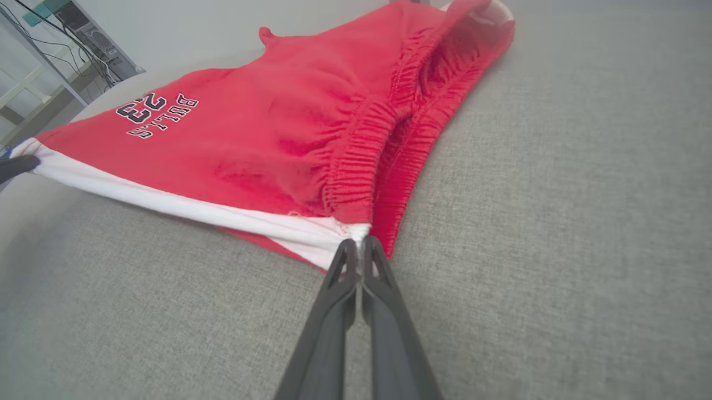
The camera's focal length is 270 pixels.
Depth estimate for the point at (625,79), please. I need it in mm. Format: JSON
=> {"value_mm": 153}
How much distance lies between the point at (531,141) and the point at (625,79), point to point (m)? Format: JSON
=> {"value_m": 0.078}
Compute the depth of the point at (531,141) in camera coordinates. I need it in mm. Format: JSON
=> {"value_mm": 144}
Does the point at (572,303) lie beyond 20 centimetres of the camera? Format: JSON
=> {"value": false}
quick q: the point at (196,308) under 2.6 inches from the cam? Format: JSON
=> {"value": false}
